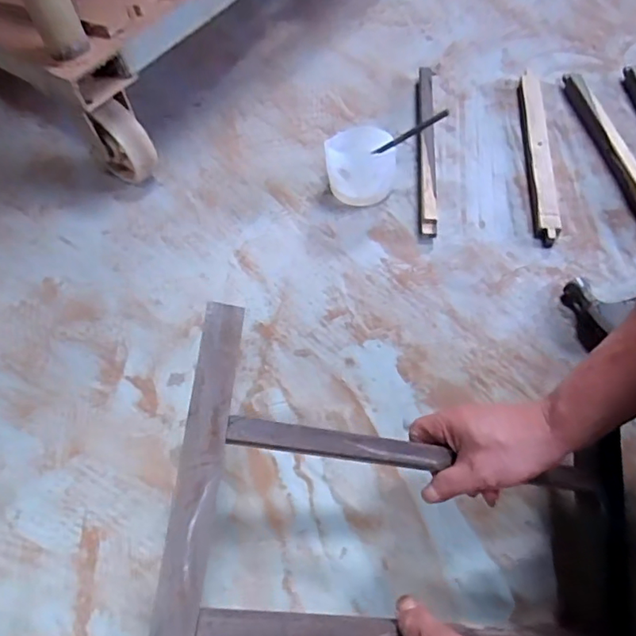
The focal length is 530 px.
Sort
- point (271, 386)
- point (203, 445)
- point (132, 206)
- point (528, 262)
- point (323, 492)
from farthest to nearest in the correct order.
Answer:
point (132, 206) → point (528, 262) → point (271, 386) → point (323, 492) → point (203, 445)

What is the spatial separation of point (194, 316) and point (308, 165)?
0.987ft

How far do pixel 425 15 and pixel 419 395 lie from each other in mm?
781

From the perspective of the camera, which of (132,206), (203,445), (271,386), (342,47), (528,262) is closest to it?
(203,445)

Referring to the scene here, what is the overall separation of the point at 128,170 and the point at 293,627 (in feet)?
2.272

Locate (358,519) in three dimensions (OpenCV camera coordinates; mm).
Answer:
(43, 212, 553)

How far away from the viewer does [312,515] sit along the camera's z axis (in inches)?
21.94

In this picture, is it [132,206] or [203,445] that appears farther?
[132,206]

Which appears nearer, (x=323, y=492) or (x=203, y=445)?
(x=203, y=445)

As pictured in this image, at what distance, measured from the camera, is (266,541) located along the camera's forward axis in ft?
1.772

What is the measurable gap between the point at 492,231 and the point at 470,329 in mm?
163

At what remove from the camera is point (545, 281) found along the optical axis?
692mm

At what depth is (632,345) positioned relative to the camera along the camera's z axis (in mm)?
355

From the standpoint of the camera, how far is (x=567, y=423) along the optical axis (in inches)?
14.82

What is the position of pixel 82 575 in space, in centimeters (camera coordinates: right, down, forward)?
(-23.8, 26.2, 54.6)

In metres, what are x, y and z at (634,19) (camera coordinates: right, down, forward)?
(0.590, -0.555, 0.987)

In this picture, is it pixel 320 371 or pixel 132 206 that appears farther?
pixel 132 206

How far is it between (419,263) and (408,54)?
1.556ft

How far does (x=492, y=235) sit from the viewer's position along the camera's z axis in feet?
2.415

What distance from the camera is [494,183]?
78.5 centimetres

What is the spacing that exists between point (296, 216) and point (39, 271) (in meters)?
0.366

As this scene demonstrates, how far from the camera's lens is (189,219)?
0.793m

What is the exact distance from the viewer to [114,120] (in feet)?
2.433
